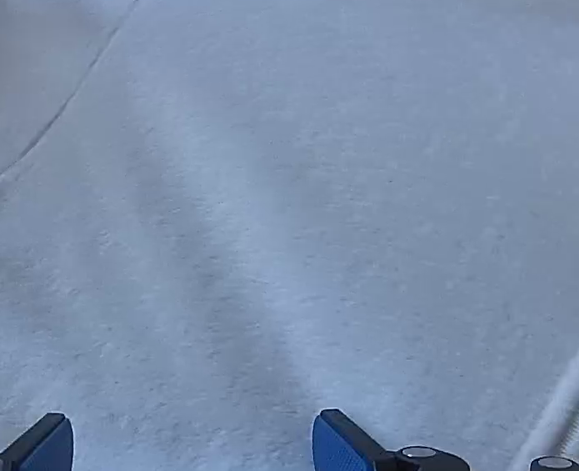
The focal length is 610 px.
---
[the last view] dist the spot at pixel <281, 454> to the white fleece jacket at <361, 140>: 9 cm.
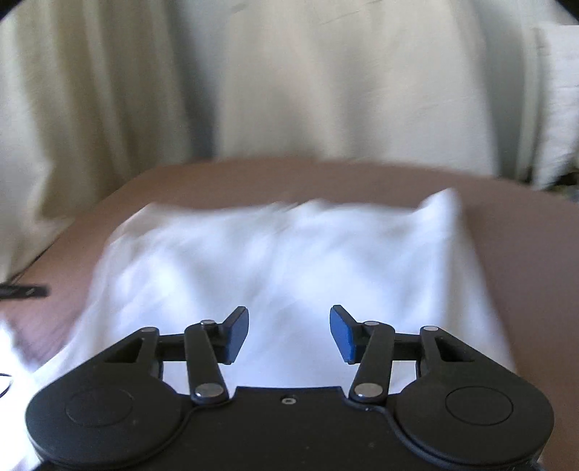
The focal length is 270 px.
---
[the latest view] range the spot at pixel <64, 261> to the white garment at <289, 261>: 44 cm.
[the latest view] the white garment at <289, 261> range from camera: 26 cm.
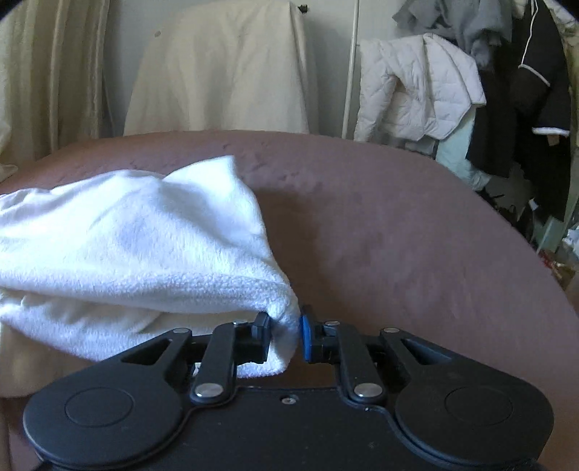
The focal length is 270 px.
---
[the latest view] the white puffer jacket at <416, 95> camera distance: 77 cm.
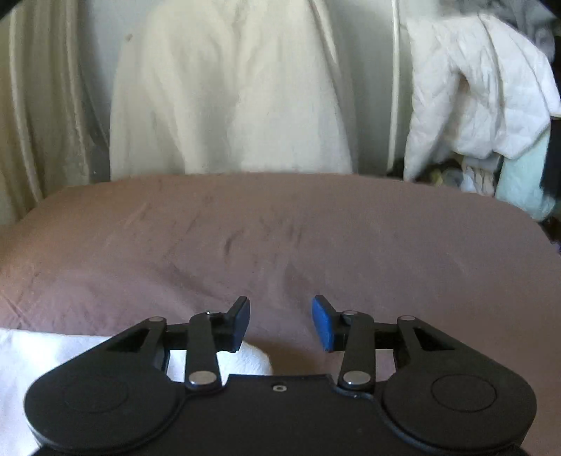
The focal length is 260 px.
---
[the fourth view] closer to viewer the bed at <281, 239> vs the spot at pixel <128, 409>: The spot at pixel <128, 409>.
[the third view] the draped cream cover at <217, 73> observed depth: 81 cm.
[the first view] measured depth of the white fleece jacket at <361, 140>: 18 cm.
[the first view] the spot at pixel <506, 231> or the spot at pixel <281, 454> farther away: The spot at pixel <506, 231>.
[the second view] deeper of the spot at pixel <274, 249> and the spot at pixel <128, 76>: The spot at pixel <128, 76>.
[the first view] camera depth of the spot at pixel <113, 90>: 22 cm.
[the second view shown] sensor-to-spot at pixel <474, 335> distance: 16 cm.
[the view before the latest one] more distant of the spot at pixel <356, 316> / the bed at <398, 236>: The bed at <398, 236>.
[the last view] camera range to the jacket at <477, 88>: 38 cm.
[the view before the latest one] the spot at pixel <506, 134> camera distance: 72 cm.
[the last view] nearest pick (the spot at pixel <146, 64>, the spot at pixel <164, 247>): The spot at pixel <164, 247>.
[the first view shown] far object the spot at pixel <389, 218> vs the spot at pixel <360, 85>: The spot at pixel <360, 85>.
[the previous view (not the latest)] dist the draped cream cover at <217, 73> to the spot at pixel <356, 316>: 96 cm.
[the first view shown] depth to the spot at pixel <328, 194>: 17 cm.
